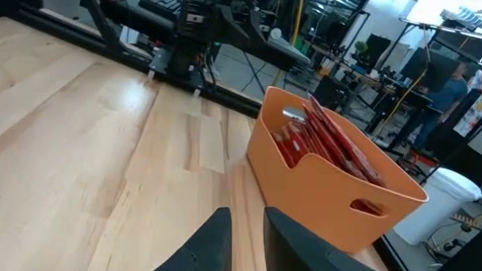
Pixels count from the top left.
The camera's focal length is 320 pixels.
Input: What's the camera depth reading for the basket at x=321, y=191, in meters? Round it.
Output: 0.37 metres.
Input: how far sideways is the basket at x=321, y=191 from the tool tip
Answer in meters. Round it.
Output: Right by 0.11 metres.
